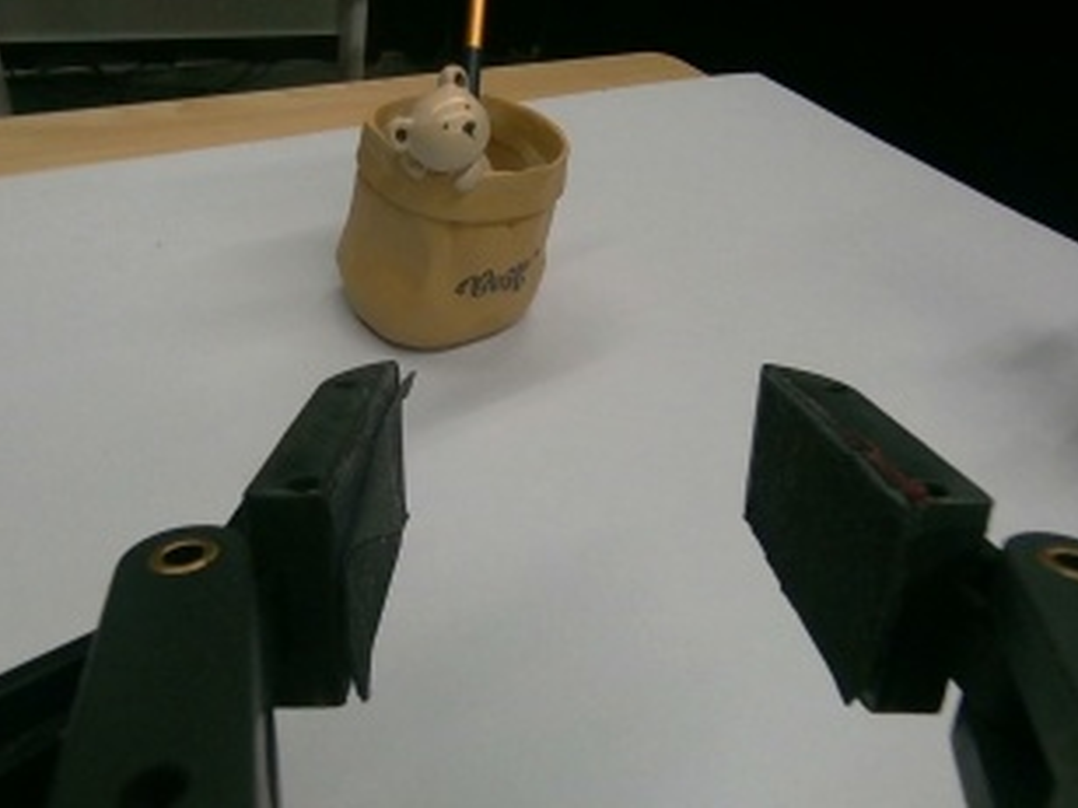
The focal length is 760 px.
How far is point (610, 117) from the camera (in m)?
0.533
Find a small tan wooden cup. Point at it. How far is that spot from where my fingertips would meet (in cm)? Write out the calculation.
Where the fingertips would meet: at (573, 432), depth ~ 11.2 cm
Small tan wooden cup: at (439, 243), depth ~ 27.0 cm
Forward = object depth - fingertip depth = 27.0 - 11.2 = 15.8 cm
Right of the fingertips ~ -3.3 cm
Down from the fingertips ~ -5.8 cm
Distance = sqrt(forward**2 + right**2 + down**2) = sqrt(15.8**2 + (-3.3)**2 + (-5.8)**2) = 17.2 cm
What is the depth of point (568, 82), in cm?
61.9
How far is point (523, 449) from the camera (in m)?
0.276
